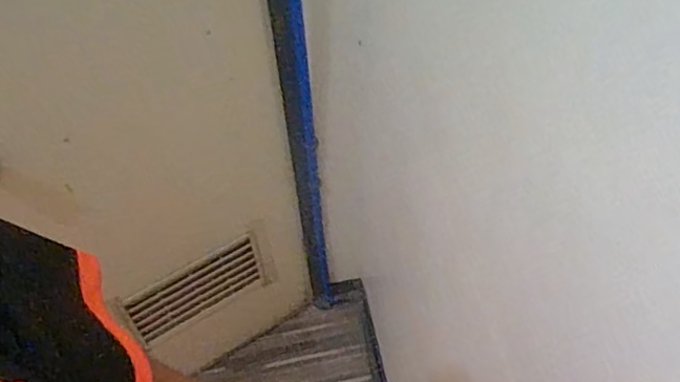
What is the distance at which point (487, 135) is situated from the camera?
1.536 meters

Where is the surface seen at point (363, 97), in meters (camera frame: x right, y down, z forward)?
(0.057, -0.225, 1.451)

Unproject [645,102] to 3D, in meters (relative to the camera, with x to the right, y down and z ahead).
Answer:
(0.690, -0.200, 1.364)

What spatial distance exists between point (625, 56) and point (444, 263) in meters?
0.732

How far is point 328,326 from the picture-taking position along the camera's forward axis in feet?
5.942

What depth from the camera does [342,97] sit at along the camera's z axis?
145.1cm

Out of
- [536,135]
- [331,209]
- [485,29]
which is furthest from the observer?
[331,209]

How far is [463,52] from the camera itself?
1371mm

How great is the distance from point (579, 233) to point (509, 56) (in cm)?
54.1

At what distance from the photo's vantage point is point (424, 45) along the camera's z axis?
4.423 feet

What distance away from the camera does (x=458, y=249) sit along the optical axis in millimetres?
1710

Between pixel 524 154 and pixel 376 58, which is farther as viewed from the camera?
pixel 524 154

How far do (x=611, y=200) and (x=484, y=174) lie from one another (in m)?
0.324

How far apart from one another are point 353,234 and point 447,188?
30.1 centimetres

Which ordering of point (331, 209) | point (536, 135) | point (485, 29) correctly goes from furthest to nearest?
1. point (331, 209)
2. point (536, 135)
3. point (485, 29)

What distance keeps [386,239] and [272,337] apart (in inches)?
18.08

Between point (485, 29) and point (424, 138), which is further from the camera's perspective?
point (424, 138)

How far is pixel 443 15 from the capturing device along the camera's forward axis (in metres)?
1.299

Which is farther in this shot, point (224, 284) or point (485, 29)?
point (224, 284)

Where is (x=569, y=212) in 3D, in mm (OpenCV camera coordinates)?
(602, 56, 1588)

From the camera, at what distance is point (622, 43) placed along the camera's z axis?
4.389 ft

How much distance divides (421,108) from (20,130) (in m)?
0.885

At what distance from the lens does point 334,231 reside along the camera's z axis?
1734 millimetres
